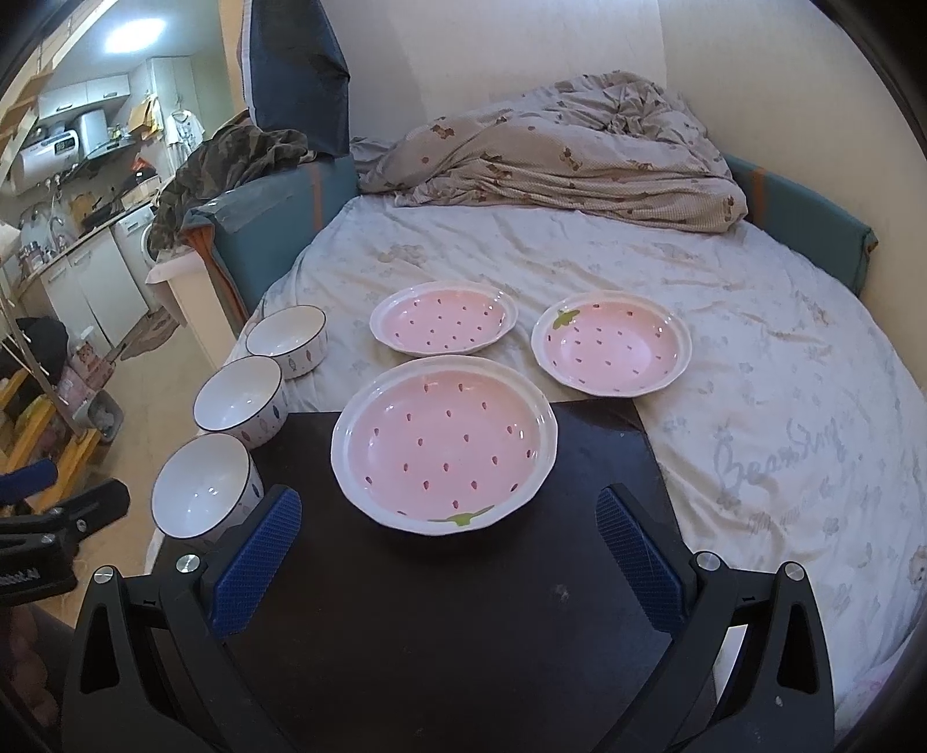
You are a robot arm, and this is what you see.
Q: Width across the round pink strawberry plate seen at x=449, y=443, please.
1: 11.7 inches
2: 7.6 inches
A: 2
